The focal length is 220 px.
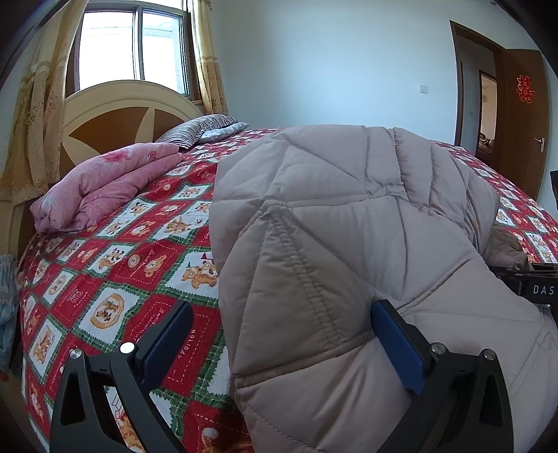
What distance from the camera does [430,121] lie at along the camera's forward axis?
157.8 cm

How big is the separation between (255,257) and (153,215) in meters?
0.38

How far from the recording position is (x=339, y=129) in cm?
16.1

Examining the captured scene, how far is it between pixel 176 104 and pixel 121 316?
1.54m

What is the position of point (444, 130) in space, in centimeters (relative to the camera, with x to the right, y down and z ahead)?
(174.6, -117.0, 156.7)

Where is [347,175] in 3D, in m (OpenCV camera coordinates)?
(0.044, -0.043, 0.136)

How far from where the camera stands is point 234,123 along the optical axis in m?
1.34

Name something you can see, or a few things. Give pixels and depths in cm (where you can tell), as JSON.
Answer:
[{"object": "brown door", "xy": [523, 115]}, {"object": "red cartoon-patterned bedspread", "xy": [122, 279], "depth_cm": 22.4}, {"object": "folded pink quilt", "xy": [105, 181], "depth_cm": 42.0}, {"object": "wooden headboard", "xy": [114, 115]}, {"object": "beige quilted puffer coat", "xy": [349, 226], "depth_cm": 11.6}]

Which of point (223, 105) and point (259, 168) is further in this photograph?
point (223, 105)

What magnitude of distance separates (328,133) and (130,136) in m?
1.26

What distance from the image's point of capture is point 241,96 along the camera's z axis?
193.6cm

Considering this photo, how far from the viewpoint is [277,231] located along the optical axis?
10.4 centimetres

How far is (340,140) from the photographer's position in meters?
0.15

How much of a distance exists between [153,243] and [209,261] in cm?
11.3

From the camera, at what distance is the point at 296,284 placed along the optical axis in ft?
0.32

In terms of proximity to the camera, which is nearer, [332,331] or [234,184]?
[332,331]

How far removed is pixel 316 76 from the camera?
65.42 inches
